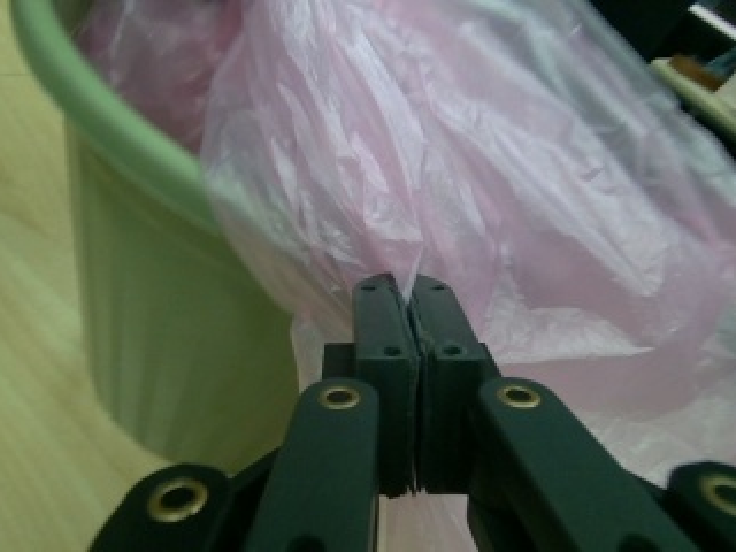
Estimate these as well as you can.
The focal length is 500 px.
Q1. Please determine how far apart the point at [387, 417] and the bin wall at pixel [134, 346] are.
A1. about 0.155 metres

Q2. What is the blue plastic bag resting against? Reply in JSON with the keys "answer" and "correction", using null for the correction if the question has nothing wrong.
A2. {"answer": "a green bin", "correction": "the bag is pink, not blue"}

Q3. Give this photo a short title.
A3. Gripper pinching a thin plastic bag

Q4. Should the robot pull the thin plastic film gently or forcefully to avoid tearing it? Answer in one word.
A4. Gently

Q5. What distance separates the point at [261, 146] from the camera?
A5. about 0.118 metres

